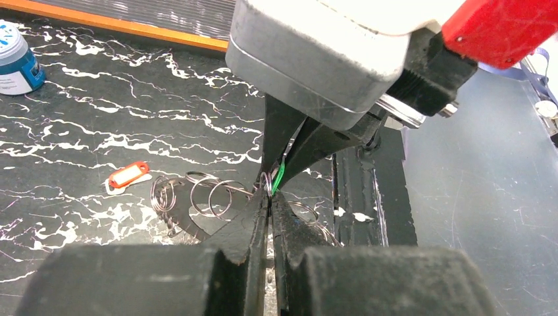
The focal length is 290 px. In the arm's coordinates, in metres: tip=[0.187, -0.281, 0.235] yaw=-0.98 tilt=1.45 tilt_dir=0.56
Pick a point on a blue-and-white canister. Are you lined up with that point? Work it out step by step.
Blue-and-white canister: at (22, 74)
Going straight down, the gripper lands at: (229, 275)
Gap right in the image ≈ -0.292 m
Gap up in the image ≈ 0.226 m
Image right, in the arm's axes = (cos(yaw), sin(yaw)) = (cos(-0.98), sin(-0.98)) = (0.557, -0.830)
Image up, in the arm's axes = (-sin(yaw), cos(yaw)) = (0.830, 0.557)
Move = gap right * image right + gap up * image up = -0.292 * (0.557, -0.830) + 0.226 * (0.830, 0.557) = (0.025, 0.368) m
Goal = tip + move = (0.187, -0.281) + (0.025, 0.368) = (0.212, 0.087) m
Length of the move = sqrt(0.025^2 + 0.368^2) = 0.369 m
Lined up (within 0.02 m)? 0.369 >= 0.02, so no
